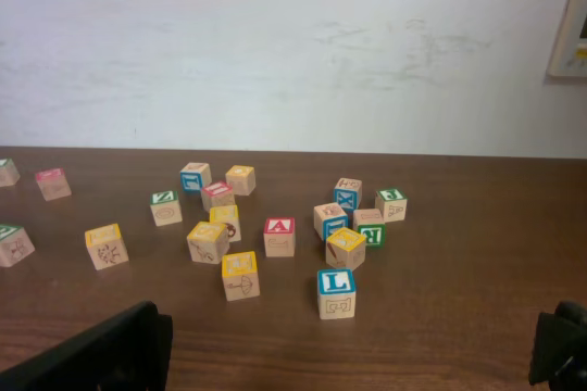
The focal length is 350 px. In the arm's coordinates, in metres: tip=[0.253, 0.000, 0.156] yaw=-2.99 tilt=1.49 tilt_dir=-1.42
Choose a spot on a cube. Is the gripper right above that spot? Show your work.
Cube: pixel (105, 248)
Where the gripper would land: below the picture
Offset right in the picture ≈ -0.231 m
Offset up in the picture ≈ 0.216 m
Picture right, in the arm's axes = (cos(yaw), sin(yaw)) = (cos(-2.99), sin(-2.99)) = (-0.989, -0.151)
Picture up, in the arm's axes = (-sin(yaw), cos(yaw)) = (0.151, -0.989)
Move = offset right · picture right + offset up · picture up = -0.231 · (-0.989, -0.151) + 0.216 · (0.151, -0.989) = (0.261, -0.179) m
New position = tip + move = (0.253, 0.000) + (0.261, -0.179) = (0.514, -0.179) m
Length of the move = √(0.261² + (-0.179)²) = 0.316 m
Lined up (within 0.02 m)? 0.316 ≥ 0.02, so no
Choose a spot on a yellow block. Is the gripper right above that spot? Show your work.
Yellow block: pixel (239, 264)
Where the gripper would land: below the picture
Offset right in the picture ≈ -0.086 m
Offset up in the picture ≈ 0.183 m
Picture right, in the arm's axes = (cos(yaw), sin(yaw)) = (cos(-2.99), sin(-2.99)) = (-0.989, -0.151)
Picture up, in the arm's axes = (-sin(yaw), cos(yaw)) = (0.151, -0.989)
Move = offset right · picture right + offset up · picture up = -0.086 · (-0.989, -0.151) + 0.183 · (0.151, -0.989) = (0.113, -0.168) m
New position = tip + move = (0.253, 0.000) + (0.113, -0.168) = (0.366, -0.168) m
Length of the move = √(0.113² + (-0.168)²) = 0.202 m
Lined up (within 0.02 m)? 0.202 ≥ 0.02, so no
